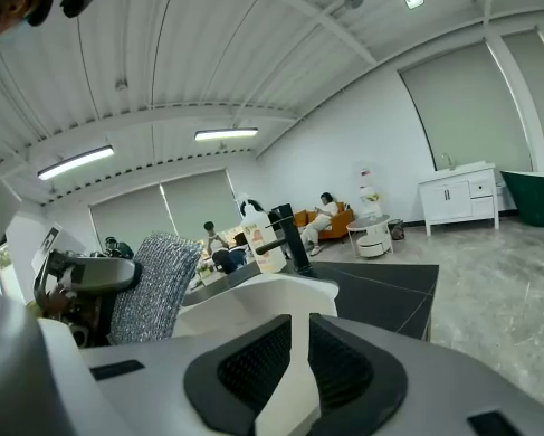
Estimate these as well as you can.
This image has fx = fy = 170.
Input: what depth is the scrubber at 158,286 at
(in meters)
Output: 0.12 meters.
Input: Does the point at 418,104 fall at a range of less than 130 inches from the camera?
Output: Yes.
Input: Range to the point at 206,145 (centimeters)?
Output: 370 centimeters.
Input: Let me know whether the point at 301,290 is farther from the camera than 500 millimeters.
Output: No.
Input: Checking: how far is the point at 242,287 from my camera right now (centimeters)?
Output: 32 centimeters.
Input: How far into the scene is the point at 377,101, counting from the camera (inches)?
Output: 86 inches.
